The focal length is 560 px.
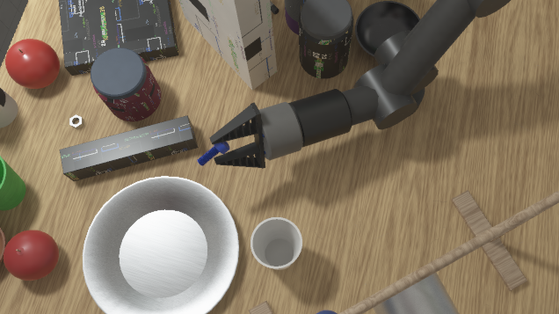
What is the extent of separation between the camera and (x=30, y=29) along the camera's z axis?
1.00m

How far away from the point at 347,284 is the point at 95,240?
1.274 feet

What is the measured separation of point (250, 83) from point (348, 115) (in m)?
0.21

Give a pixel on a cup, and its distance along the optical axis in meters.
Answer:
(276, 243), 0.853 meters

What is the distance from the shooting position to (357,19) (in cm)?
95.5

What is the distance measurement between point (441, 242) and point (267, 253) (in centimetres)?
26.8

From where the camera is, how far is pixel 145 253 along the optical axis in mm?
858

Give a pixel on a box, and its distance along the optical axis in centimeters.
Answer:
(114, 8), 97.3 centimeters

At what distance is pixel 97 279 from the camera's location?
2.744 ft

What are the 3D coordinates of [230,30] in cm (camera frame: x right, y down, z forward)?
(-6.9, -18.1, 80.9)

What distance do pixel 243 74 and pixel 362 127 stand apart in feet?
0.70

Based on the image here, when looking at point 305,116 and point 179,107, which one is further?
point 179,107

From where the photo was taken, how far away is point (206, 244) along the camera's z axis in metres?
0.86

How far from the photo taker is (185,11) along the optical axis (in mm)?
967

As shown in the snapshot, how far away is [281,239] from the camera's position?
855 mm

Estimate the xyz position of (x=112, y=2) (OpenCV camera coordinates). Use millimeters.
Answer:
(-287, -265, 977)

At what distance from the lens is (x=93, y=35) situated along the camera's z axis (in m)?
0.96

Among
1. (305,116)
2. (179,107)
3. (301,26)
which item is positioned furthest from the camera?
(179,107)
